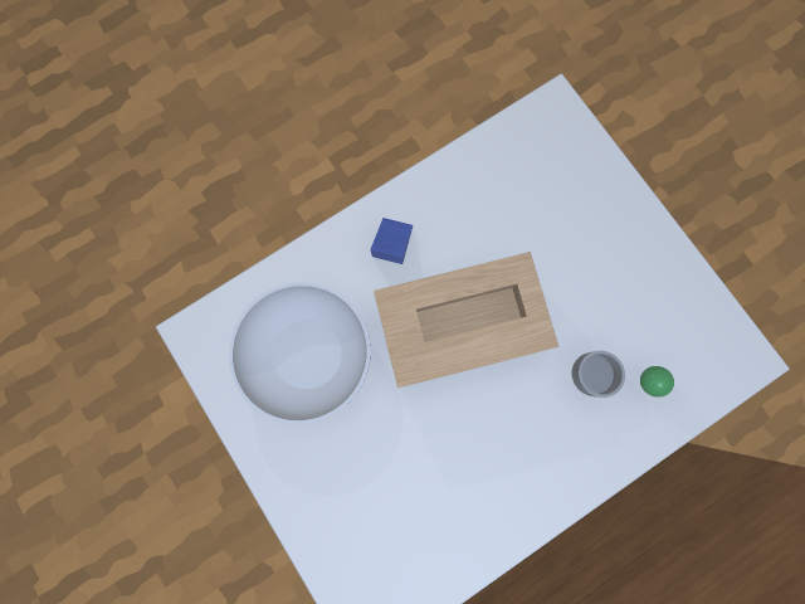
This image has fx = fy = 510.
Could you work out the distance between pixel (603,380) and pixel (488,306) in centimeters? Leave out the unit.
20.0
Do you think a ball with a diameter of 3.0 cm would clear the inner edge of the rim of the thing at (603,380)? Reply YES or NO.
YES
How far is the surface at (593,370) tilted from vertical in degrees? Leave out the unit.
90
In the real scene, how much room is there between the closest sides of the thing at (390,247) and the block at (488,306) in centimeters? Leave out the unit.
4.3
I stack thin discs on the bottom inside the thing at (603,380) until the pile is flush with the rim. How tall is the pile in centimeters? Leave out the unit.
2.9
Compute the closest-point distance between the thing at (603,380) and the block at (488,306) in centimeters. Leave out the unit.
4.7
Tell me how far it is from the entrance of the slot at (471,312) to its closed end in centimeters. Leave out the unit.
3.1
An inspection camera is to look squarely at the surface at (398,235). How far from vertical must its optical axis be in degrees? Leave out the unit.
34
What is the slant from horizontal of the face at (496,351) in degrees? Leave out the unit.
0
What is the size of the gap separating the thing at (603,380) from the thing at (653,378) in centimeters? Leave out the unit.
2.7
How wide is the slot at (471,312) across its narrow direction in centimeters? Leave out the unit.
4.5
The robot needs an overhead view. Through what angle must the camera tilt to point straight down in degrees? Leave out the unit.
9
